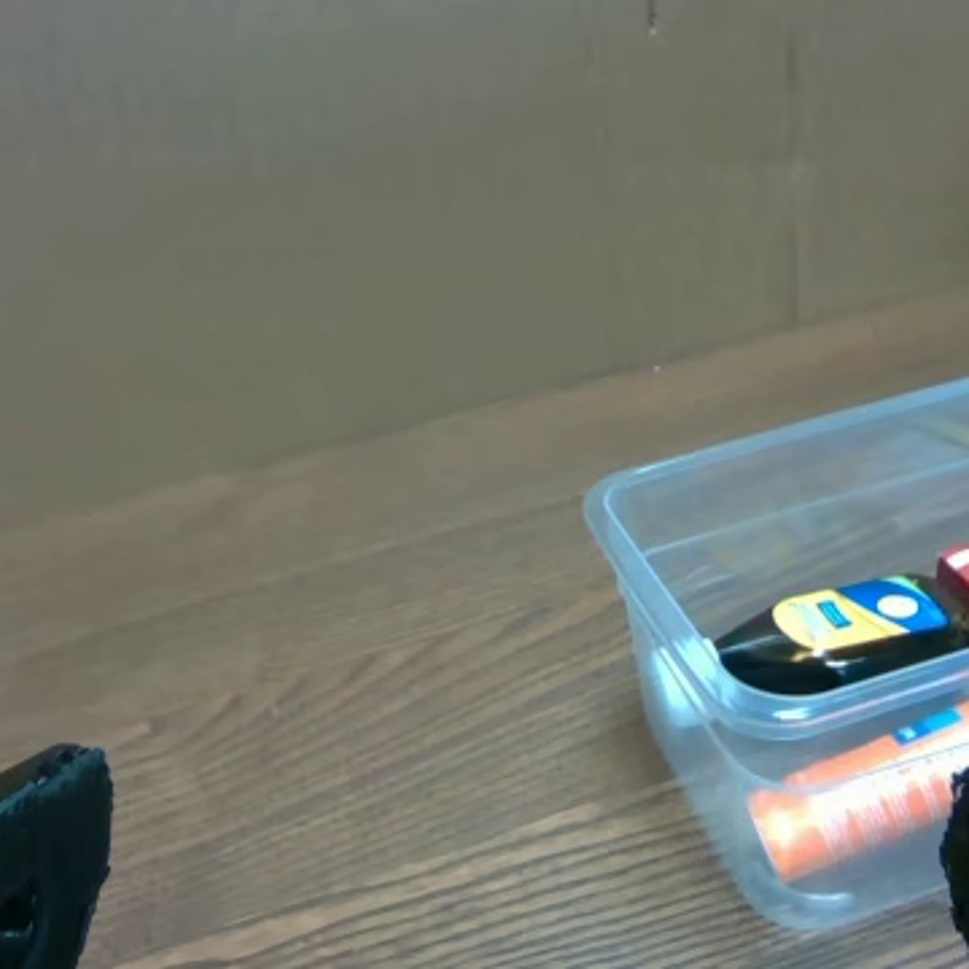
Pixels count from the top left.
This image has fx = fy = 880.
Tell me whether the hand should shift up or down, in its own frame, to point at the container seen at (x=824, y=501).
down
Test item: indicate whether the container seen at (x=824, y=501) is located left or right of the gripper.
right
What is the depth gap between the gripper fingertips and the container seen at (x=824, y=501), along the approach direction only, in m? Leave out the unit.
0.225
